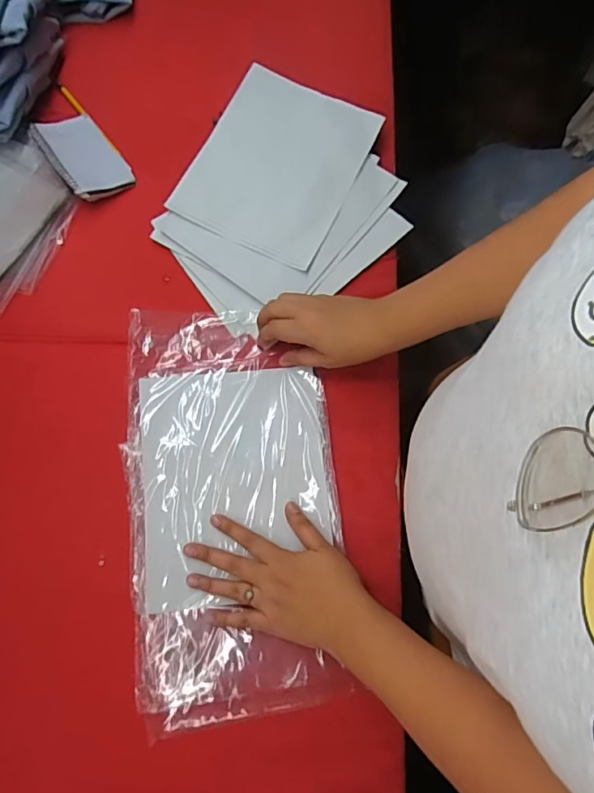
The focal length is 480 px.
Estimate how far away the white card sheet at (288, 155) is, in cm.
64.4
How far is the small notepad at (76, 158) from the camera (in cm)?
65.8
